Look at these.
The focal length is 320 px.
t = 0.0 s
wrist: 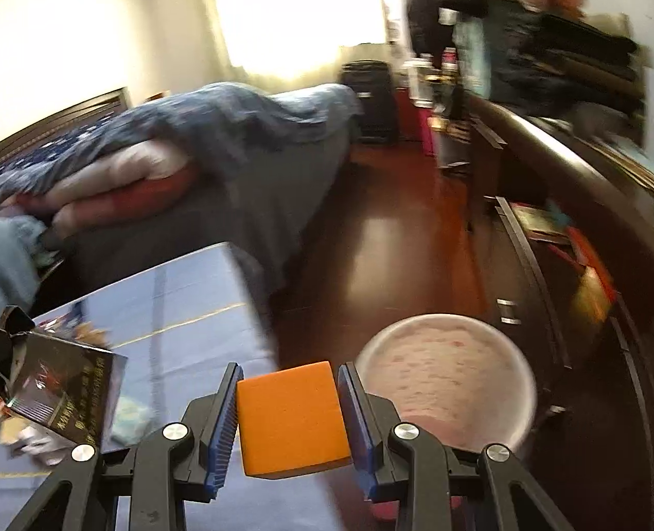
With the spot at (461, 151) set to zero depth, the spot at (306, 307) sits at -69.6 cm.
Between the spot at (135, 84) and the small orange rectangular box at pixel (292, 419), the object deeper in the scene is the spot at (135, 84).
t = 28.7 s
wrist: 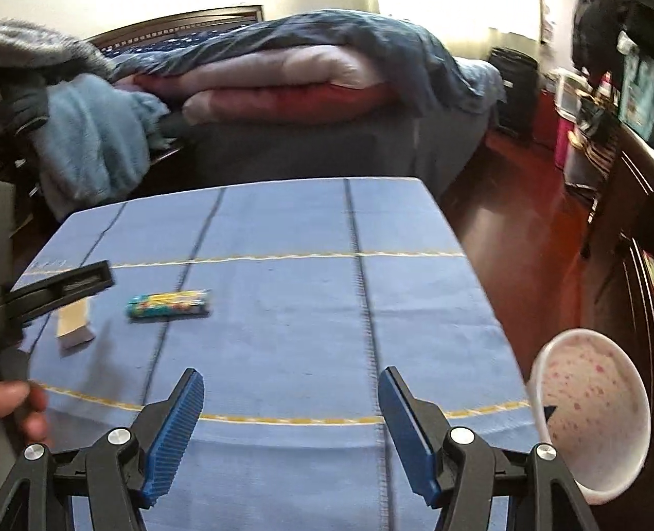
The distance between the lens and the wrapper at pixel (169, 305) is 23.8 cm.
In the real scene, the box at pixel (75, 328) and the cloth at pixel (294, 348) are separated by 19.6 cm, point to point.
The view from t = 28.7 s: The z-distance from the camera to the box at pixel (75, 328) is 20.8 cm.
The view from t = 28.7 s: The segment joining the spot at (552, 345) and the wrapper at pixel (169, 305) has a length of 41.2 cm.
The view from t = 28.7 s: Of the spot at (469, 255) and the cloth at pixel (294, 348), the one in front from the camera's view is the cloth at pixel (294, 348).
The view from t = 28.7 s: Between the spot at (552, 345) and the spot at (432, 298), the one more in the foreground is the spot at (432, 298).
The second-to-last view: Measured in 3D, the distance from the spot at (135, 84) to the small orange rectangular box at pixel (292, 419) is 352.4 cm.
